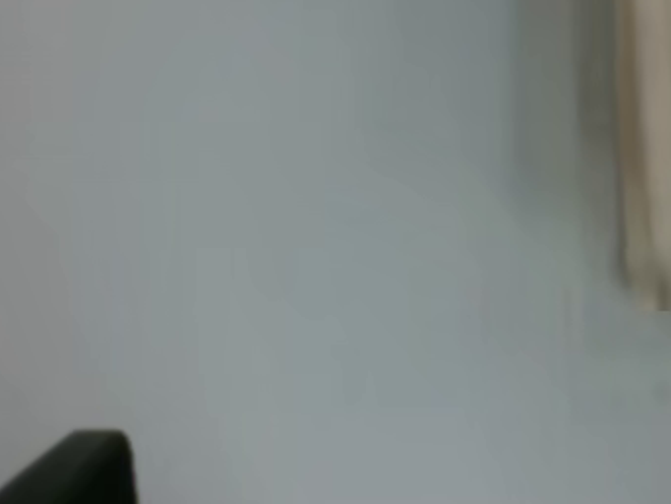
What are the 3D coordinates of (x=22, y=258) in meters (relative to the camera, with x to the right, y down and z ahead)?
(-0.096, 0.002, 0.385)

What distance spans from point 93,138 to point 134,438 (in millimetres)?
94

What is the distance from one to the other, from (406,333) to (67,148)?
12.0 cm

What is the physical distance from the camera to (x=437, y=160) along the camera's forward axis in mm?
367

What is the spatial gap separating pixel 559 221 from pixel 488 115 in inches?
1.55

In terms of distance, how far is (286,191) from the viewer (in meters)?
0.373

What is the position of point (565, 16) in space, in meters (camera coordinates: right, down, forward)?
(0.070, -0.072, 0.360)

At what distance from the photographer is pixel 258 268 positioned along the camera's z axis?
0.375 metres

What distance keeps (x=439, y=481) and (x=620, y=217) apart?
9.8cm

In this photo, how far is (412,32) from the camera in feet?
1.202

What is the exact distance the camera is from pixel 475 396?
0.368m

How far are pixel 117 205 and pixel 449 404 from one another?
12.0cm

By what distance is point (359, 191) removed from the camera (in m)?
0.370

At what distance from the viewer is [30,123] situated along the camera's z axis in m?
0.383

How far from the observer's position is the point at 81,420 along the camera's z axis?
0.384 metres

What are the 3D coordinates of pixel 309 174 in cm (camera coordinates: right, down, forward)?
(-0.8, -2.4, 37.2)

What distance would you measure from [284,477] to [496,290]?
8.8 cm

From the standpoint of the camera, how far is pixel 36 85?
0.382 m
